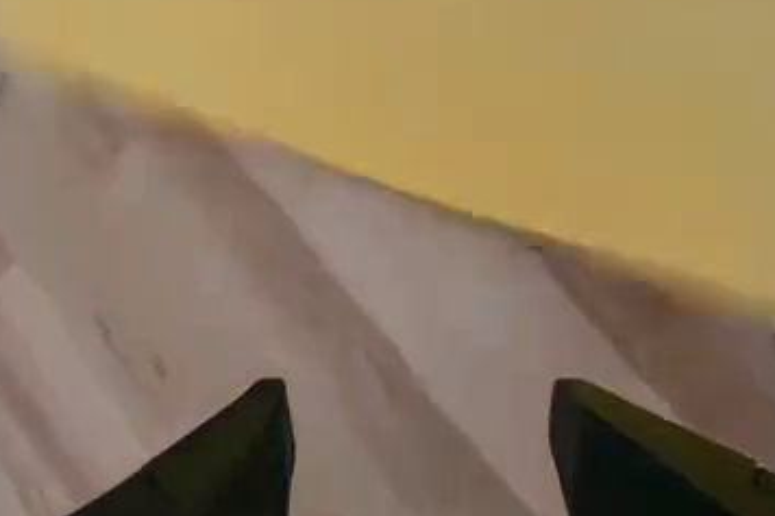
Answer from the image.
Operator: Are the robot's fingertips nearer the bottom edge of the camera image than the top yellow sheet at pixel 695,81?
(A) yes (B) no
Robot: A
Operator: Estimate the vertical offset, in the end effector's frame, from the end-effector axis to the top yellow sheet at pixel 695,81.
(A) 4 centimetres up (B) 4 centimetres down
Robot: A
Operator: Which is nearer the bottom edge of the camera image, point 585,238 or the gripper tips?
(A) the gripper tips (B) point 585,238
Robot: A
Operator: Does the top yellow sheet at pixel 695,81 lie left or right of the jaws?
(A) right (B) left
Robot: A
